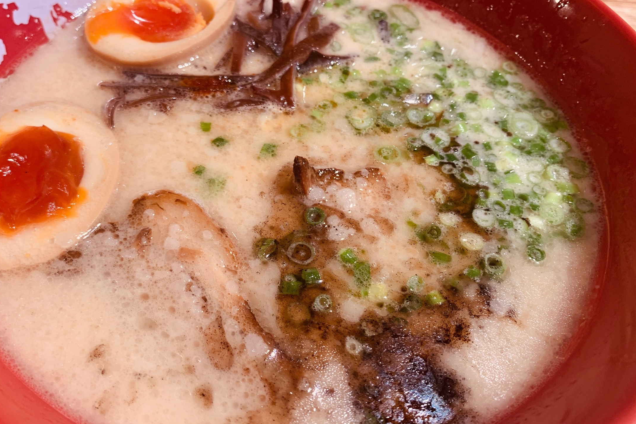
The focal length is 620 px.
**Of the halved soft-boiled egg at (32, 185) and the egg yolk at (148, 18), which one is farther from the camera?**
the egg yolk

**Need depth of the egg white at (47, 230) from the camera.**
15.9cm

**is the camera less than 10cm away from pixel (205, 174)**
no

